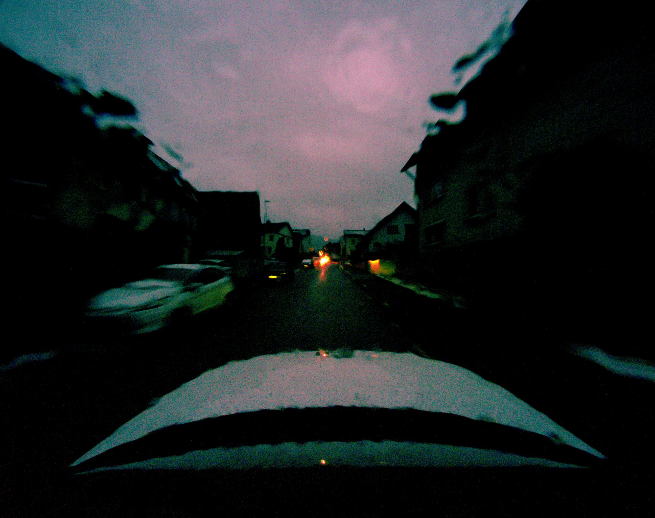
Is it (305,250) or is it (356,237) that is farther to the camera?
(305,250)

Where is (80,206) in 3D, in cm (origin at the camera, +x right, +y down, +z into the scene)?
(-1208, -241, 1178)

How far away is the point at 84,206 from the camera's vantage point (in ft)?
39.2

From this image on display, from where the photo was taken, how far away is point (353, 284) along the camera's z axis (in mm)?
14263

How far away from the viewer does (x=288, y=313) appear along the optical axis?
693 cm

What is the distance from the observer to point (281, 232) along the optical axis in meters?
50.6

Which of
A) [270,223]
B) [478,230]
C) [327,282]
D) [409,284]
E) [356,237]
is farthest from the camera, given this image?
[356,237]

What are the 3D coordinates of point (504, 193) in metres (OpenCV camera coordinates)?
(5.85, -2.13, 8.31)

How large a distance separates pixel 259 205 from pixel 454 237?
19.5m

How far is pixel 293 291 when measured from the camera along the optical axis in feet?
38.5

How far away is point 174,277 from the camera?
5.57 meters

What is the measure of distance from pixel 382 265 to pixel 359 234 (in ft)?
160

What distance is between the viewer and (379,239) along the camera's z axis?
37645mm

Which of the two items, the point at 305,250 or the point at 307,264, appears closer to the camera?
the point at 307,264

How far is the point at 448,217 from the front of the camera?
1195cm

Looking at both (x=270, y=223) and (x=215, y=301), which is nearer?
(x=215, y=301)

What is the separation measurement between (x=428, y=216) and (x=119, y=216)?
17.8 metres

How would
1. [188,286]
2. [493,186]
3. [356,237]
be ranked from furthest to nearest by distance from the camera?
1. [356,237]
2. [493,186]
3. [188,286]

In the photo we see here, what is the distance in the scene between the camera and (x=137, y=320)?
453 centimetres

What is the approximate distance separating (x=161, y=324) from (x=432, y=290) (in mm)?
8716

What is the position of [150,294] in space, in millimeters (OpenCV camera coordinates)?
(-3601, 715, 4862)

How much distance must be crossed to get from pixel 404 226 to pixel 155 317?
126ft

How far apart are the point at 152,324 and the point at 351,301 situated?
18.7 ft
